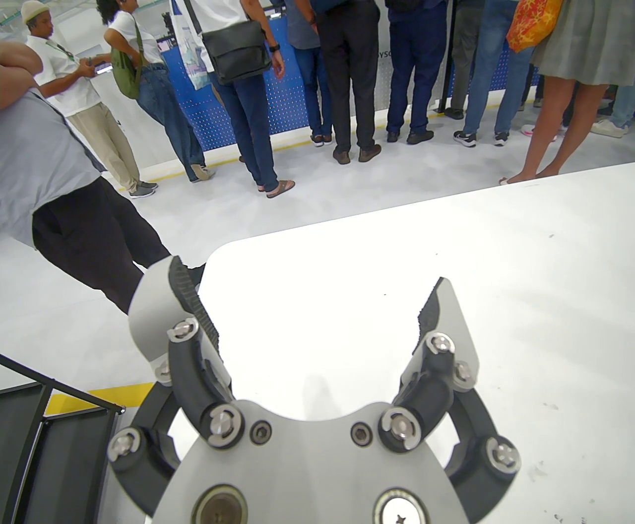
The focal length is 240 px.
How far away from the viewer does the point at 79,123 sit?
183.0cm

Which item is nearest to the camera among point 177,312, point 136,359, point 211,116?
point 177,312

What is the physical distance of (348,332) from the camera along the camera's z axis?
30.1 centimetres

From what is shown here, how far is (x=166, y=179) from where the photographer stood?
2606mm

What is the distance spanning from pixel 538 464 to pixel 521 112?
3.31 meters

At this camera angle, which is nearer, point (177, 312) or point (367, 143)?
point (177, 312)

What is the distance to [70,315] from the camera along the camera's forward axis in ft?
4.79

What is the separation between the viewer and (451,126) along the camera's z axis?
7.278 ft

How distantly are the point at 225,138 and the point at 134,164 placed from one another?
0.98 metres

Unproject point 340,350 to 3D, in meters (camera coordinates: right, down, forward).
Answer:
(0.038, 0.100, 0.288)

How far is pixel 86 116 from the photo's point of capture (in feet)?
5.97

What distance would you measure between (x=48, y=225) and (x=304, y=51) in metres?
2.30

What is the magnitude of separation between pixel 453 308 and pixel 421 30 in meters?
2.26

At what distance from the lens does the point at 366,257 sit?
1.248 ft

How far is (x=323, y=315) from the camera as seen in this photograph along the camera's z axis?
1.064 ft

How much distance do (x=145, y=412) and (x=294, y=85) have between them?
9.627ft

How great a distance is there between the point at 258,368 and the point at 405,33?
2320 millimetres

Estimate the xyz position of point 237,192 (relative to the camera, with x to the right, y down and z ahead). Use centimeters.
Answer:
(-63.2, -66.9, 208.3)

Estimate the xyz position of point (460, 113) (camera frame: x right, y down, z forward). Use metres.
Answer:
(1.507, -1.539, 2.264)

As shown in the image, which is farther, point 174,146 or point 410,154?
point 174,146

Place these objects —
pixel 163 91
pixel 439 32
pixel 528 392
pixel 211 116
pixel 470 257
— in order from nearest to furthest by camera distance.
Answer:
pixel 528 392 < pixel 470 257 < pixel 439 32 < pixel 163 91 < pixel 211 116

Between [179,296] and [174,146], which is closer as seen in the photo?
[179,296]

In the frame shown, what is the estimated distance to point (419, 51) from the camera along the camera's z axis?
159.5cm
